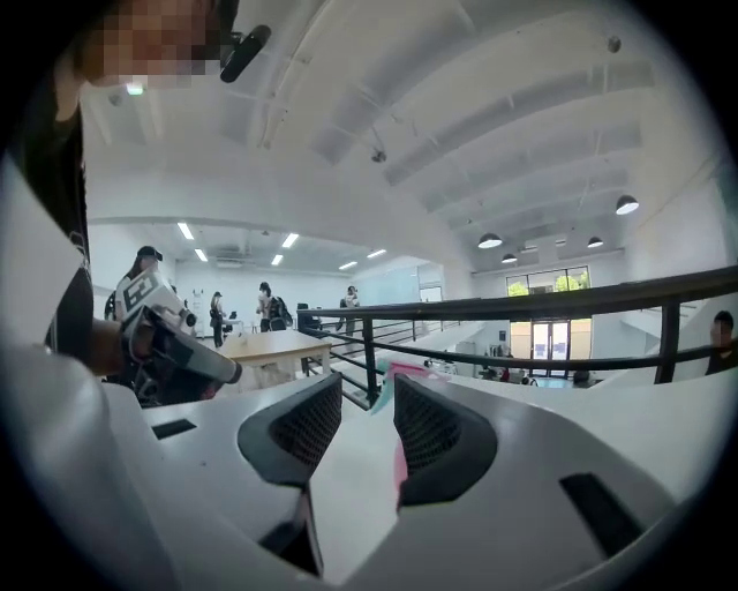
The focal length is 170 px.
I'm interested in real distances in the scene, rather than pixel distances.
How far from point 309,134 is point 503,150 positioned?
359.7 centimetres

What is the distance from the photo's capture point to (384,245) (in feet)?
11.475

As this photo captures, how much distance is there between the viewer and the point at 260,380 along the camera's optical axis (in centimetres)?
229.2

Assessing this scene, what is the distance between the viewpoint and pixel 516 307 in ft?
1.605

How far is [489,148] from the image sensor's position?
2.391m

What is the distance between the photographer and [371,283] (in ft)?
19.353

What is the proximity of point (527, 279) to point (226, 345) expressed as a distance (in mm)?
7965

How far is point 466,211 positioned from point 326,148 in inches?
158.03

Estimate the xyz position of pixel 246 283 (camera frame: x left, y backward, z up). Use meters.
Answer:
(4.346, -5.387, 0.295)

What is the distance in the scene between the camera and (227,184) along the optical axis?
70.19 inches

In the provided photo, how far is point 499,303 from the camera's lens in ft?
1.763

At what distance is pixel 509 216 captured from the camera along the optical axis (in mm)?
4107

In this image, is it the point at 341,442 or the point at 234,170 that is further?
the point at 234,170

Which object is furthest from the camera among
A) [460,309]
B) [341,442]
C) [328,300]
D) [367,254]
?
[328,300]

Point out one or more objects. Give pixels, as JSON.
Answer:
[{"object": "bottle", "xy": [401, 371]}]

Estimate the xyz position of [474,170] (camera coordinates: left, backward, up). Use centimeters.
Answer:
(-230.2, -303.0, 267.0)

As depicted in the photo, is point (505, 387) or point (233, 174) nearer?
point (505, 387)

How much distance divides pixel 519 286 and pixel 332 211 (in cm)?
669.3
